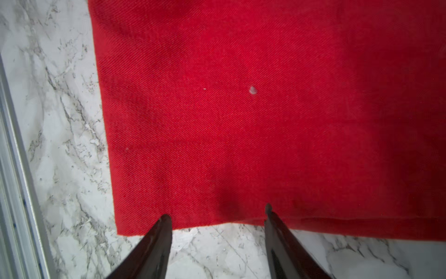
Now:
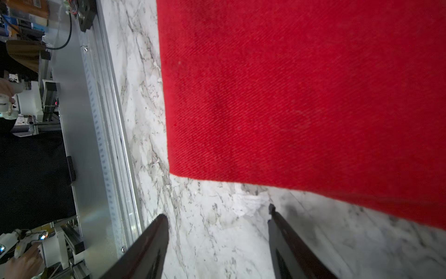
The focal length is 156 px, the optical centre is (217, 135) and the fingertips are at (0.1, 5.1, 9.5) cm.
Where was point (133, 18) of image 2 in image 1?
[57, 77]
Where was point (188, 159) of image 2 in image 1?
[137, 221]
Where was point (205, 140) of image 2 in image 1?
[151, 204]
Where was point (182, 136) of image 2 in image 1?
[131, 204]
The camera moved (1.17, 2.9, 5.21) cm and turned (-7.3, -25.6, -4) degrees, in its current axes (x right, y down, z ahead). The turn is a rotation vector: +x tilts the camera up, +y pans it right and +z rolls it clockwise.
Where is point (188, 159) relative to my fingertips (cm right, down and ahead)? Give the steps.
Match in image 1: (137, 221)
Lens distortion: small, but non-square pixels can throw off triangulation
Estimated depth ≈ 9.7 cm
Right of the camera ≈ -1.8 cm
Down from the camera ≈ 1.3 cm
Offset = (right, down, depth) - fingertips = (-1.8, 1.3, 9.7) - (0.1, 5.1, 9.5) = (-1.9, -3.8, 0.2) cm
Would closing now pinch that exact spot? no
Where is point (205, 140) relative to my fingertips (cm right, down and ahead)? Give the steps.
Match in image 1: (151, 204)
Lens distortion: small, but non-square pixels can throw off triangulation
Estimated depth ≈ 9.2 cm
Right of the camera = (x - centre x) × depth / focal length = (205 - 217) × 9.2 / 156 = -0.7 cm
Down from the camera = (y - centre y) × depth / focal length = (140 - 135) × 9.2 / 156 = 0.3 cm
Offset = (right, down, depth) - fingertips = (-0.7, 0.3, 9.2) - (0.1, 5.1, 9.5) = (-0.8, -4.8, -0.3) cm
Would closing now pinch that exact spot? no
